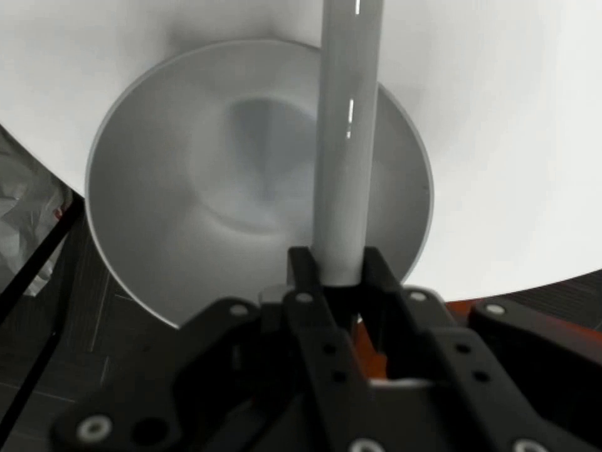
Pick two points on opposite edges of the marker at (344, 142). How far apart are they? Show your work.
True span ≈ 1.8 cm
Edges: (317, 141), (372, 144)
Span in pixels = √((372 - 317)² + (144 - 141)²) = 55 px
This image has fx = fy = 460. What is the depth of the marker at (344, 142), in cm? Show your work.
Distance from the camera = focal length · true span / span in pixels = 460 · 1.8 / 55 = 15.1 cm
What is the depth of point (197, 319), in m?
0.12
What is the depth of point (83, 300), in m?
1.36
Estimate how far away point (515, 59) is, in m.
0.25
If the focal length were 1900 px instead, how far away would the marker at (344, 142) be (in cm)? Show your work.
Distance from the camera = focal length · true span / span in pixels = 1900 · 1.8 / 55 = 62.2 cm
